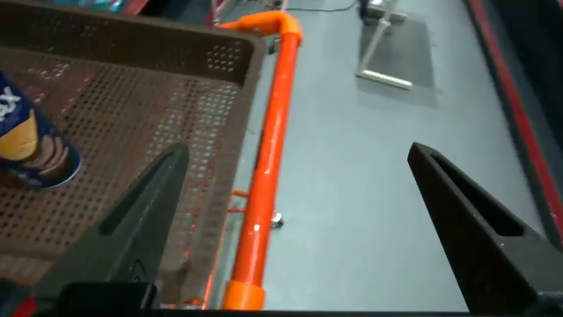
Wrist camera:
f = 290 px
The depth at the surface at x=54, y=161 is 32.4 cm.
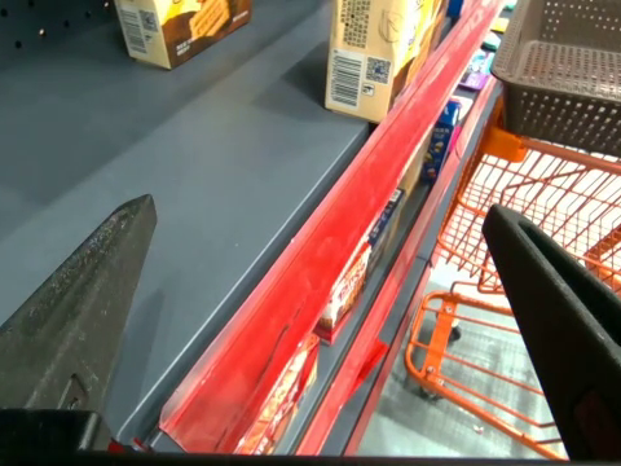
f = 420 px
The depth at the surface at x=589, y=392 is 8.5 cm.
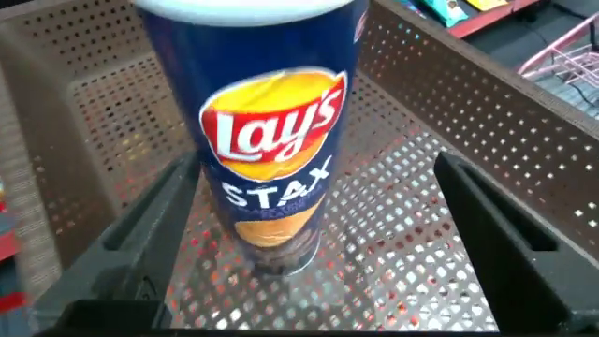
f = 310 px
The depth at the surface at x=17, y=153 is 19.9 cm.
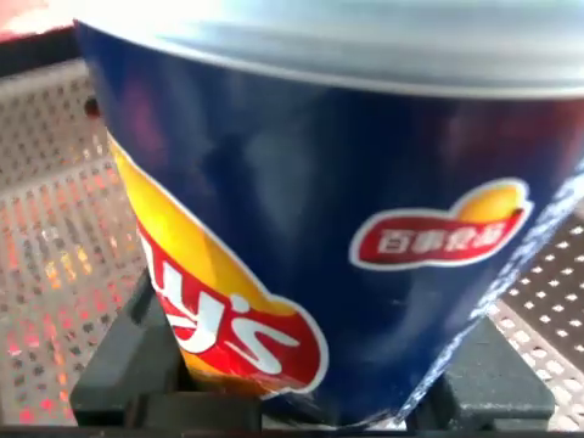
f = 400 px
The depth at the surface at x=583, y=211 is 23.7 cm.
